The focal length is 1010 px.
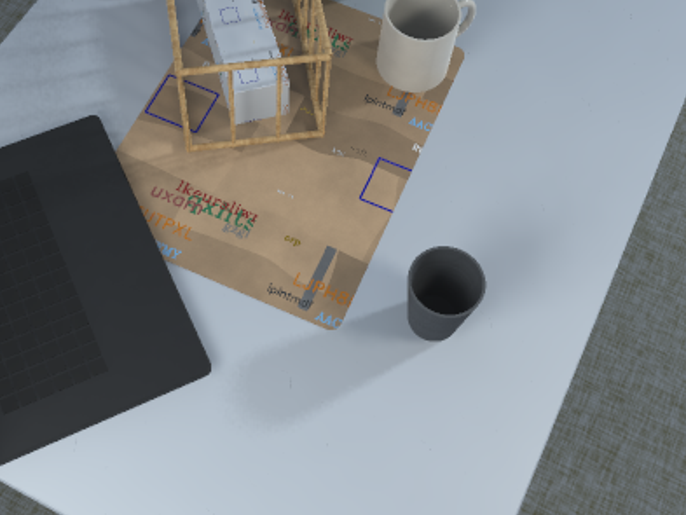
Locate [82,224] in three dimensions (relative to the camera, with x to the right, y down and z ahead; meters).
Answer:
(-0.291, -0.037, 1.117)

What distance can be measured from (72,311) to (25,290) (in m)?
0.058

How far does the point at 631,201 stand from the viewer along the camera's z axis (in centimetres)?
119.2

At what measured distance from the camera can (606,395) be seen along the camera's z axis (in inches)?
69.52

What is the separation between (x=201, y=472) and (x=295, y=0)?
608 millimetres

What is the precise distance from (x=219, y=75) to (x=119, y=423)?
44.4 cm

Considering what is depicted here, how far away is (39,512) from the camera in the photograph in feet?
5.296

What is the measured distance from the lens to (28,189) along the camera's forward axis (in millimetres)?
1131

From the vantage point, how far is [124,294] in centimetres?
108.5

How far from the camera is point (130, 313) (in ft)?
3.529

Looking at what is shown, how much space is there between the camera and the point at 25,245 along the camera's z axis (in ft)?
3.610

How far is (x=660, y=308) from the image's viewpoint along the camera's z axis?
1.845 meters

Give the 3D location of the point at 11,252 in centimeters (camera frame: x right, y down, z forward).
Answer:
(-36.4, -0.6, 109.6)
